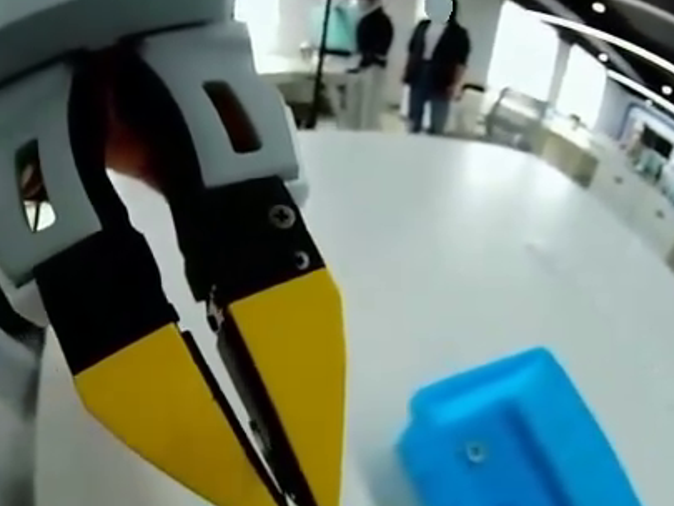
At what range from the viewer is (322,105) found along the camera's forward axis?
6.907 feet

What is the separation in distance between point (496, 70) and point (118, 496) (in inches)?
183.74

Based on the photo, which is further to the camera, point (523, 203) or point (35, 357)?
point (523, 203)

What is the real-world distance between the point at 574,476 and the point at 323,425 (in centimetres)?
22.6

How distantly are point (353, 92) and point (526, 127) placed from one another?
4.273 feet

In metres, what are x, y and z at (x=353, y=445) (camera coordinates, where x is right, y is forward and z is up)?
(0.012, 0.196, -0.119)

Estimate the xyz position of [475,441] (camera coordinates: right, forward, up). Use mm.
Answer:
(99, 204, -124)

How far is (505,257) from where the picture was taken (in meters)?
0.413

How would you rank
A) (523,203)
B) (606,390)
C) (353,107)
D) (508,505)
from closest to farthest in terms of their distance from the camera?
(508,505), (606,390), (523,203), (353,107)

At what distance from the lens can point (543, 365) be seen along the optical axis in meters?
0.209

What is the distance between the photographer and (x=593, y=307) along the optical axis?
0.369 metres

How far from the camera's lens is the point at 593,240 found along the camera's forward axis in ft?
1.786

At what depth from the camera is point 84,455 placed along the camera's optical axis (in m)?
0.154

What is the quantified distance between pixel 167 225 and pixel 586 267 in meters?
0.587

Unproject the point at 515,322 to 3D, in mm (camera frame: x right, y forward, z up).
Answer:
(179, 316, -60)

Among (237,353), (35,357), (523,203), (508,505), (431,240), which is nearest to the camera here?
(237,353)

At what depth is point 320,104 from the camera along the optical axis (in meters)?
2.089

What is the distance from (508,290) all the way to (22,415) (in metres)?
0.472

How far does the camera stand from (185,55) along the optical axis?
0.235ft

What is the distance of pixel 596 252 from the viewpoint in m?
0.509

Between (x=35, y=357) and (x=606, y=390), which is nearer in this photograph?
(x=35, y=357)

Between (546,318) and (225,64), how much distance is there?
37.4 cm

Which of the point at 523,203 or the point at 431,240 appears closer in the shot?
the point at 431,240
